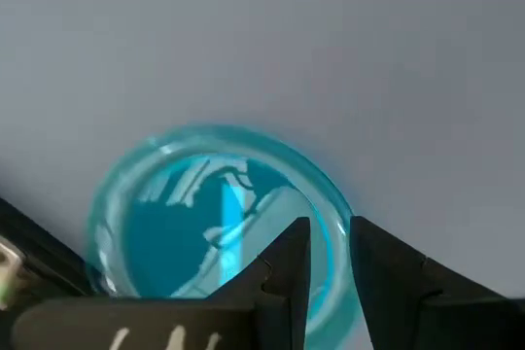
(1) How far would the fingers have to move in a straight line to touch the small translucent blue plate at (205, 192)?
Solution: The Euclidean distance from the gripper fingertips to the small translucent blue plate is 94 mm.
